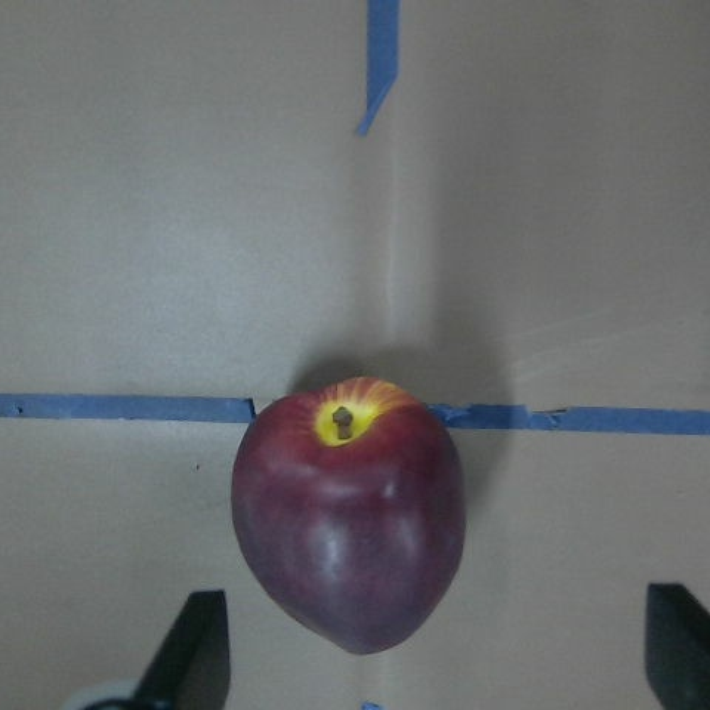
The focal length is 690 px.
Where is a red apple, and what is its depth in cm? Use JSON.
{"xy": [346, 488], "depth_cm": 19.9}
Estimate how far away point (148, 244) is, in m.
0.237
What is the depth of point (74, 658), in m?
0.293
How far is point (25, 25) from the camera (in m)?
0.217
